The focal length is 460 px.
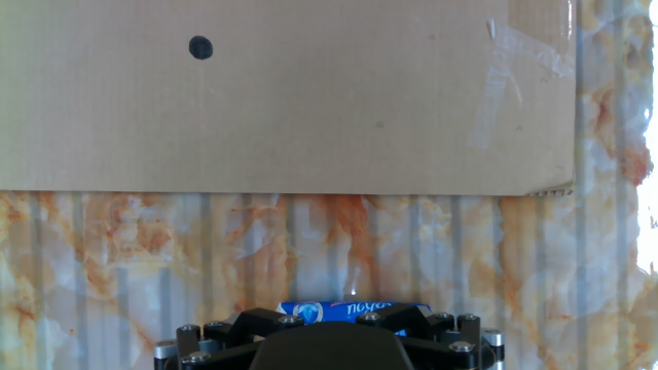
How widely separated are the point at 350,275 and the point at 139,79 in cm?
27.0

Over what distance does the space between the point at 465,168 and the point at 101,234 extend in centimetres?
35.1

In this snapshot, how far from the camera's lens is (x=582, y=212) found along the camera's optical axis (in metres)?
0.449

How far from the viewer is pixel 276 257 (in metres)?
0.446

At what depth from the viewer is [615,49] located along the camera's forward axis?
445mm

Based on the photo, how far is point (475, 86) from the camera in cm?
43.8

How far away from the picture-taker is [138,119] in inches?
17.11

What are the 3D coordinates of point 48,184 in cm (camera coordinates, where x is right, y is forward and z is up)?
(-26.6, 43.6, 0.7)

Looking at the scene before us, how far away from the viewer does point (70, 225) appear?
44.1 centimetres

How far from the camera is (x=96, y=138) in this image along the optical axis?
435 mm

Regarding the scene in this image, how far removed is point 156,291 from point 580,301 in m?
0.407

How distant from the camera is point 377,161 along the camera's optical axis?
439 mm

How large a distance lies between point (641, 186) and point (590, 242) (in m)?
0.073

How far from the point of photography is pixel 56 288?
442mm

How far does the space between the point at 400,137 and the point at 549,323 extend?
0.755 feet

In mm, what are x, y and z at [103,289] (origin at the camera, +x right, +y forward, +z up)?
(-218, 443, -93)

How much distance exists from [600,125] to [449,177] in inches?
6.08

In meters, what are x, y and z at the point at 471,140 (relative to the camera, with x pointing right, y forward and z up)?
(0.131, 0.439, 0.049)
